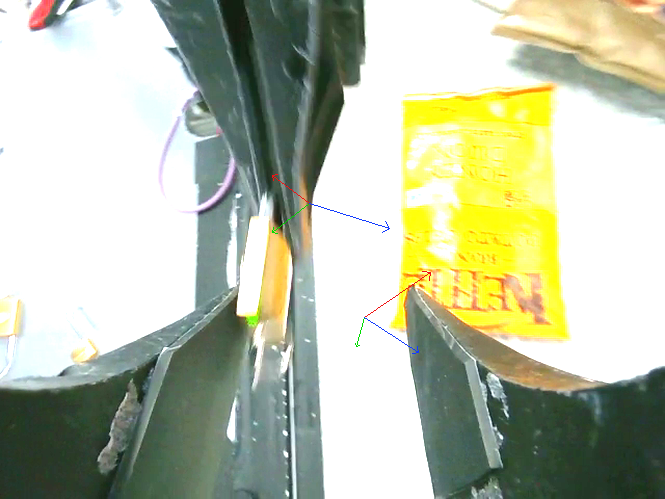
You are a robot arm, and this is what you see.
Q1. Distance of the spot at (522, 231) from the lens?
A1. About 41.1 cm.

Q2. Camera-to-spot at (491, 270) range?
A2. About 39.8 cm.

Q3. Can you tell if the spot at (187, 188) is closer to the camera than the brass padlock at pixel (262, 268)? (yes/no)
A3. No.

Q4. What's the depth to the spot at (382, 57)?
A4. About 53.5 cm.

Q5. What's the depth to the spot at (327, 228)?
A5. About 49.0 cm.

